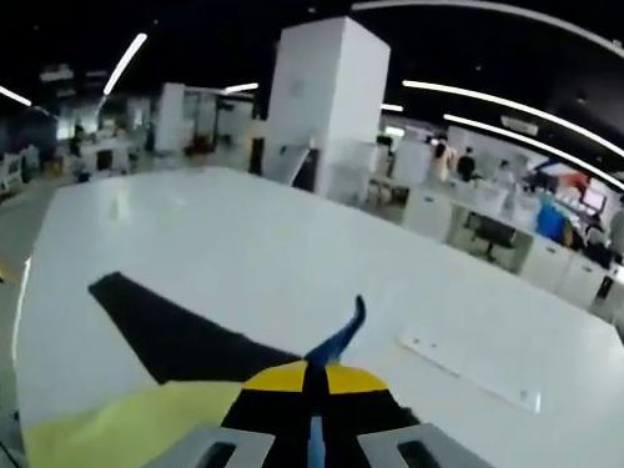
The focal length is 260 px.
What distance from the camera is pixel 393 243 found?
2.709 feet

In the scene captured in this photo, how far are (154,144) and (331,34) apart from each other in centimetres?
507.5

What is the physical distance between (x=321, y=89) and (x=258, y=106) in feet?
3.491

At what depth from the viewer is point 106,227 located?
631 mm

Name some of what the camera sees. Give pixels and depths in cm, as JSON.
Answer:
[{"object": "pale rectangular strip", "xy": [472, 373], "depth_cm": 33.0}]

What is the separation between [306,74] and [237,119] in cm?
493.7

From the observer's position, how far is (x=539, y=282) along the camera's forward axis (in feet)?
4.985

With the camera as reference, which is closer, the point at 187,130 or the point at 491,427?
the point at 491,427

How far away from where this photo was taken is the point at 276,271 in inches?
22.39

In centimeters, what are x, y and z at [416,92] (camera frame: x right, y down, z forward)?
(266.0, -368.9, 577.8)

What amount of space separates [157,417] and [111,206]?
0.903 m

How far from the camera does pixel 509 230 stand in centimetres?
259.9

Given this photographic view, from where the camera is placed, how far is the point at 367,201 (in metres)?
3.587

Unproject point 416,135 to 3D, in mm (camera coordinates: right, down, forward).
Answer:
(2085, -2015, 4798)

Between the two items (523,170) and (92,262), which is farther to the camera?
(523,170)

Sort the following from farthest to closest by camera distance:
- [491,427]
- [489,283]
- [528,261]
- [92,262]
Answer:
[528,261] → [489,283] → [92,262] → [491,427]

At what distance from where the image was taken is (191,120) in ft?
19.587

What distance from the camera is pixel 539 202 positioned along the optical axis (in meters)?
1.581
